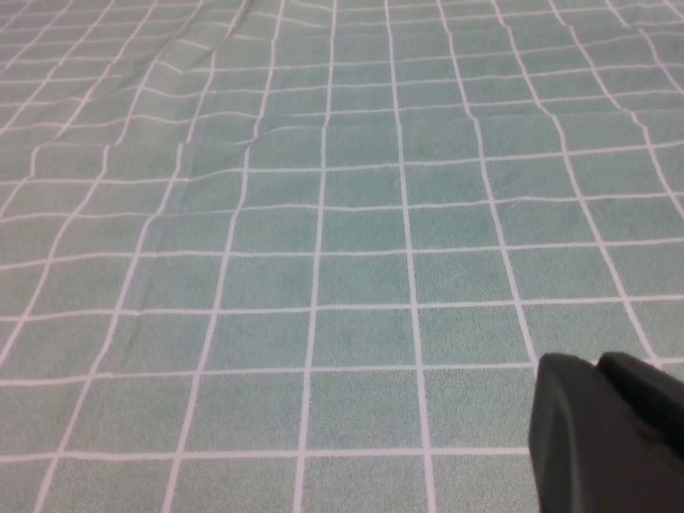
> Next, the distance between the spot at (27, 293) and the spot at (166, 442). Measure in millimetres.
134 mm
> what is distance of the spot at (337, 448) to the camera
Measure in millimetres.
256 mm
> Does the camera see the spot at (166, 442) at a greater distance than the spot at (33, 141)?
No
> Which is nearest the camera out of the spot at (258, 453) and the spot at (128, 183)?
The spot at (258, 453)
